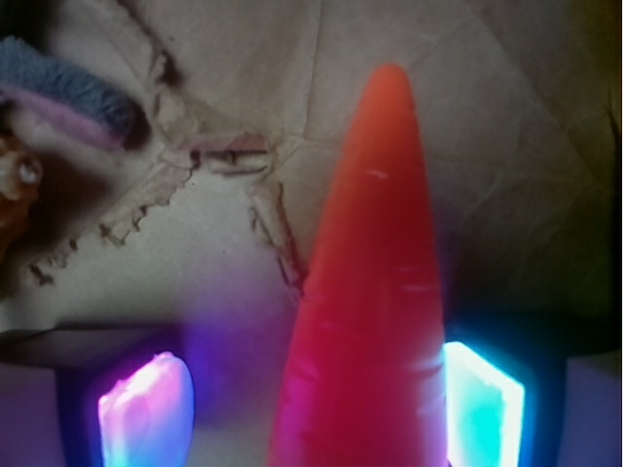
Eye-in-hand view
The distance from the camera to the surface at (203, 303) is 0.055 m.
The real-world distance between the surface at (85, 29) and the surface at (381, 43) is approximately 0.049 m.
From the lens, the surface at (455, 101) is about 0.052 m away.
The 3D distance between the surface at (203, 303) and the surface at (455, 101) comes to 0.054 m.
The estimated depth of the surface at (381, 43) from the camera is 0.051 m.
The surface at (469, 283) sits 0.056 m from the camera.
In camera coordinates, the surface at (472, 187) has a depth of 0.054 m.
